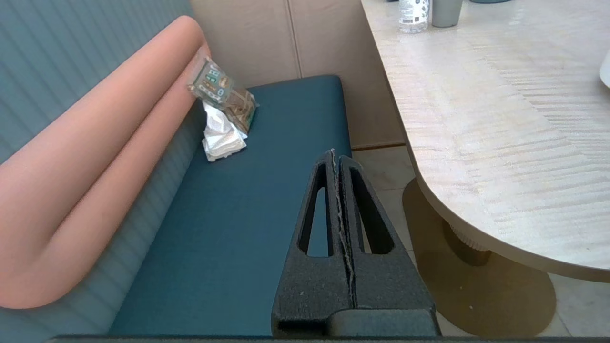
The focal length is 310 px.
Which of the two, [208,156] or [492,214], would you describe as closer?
[492,214]

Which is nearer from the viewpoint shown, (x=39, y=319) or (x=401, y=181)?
(x=39, y=319)

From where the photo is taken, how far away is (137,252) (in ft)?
2.370

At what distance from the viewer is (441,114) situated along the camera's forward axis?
18.52 inches

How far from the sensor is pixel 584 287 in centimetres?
91.5

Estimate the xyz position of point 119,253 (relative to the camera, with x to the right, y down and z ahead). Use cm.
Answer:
(-40.3, 17.1, 66.9)

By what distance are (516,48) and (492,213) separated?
0.459m

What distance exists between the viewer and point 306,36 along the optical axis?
50.97 inches

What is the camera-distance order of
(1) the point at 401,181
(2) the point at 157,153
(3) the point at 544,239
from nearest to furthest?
(3) the point at 544,239 < (2) the point at 157,153 < (1) the point at 401,181

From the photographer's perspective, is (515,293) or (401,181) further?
(401,181)

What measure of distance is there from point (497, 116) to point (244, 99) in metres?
0.844

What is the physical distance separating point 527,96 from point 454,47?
23.5cm

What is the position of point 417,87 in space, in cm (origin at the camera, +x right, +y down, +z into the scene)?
(19.6, -15.4, 54.3)

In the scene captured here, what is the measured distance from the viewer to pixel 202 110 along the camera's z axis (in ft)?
3.702

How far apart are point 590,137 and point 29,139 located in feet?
2.661

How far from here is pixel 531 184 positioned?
1.116ft

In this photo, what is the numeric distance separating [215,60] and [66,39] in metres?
0.811

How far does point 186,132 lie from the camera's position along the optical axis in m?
1.002

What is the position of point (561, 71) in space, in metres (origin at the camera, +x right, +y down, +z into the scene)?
(0.426, -0.173, 0.512)

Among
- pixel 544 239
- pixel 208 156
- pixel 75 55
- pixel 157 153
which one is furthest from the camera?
pixel 208 156

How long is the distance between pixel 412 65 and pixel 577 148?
33.0 cm

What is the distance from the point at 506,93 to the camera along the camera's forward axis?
488 millimetres

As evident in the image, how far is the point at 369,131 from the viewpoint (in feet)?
5.290
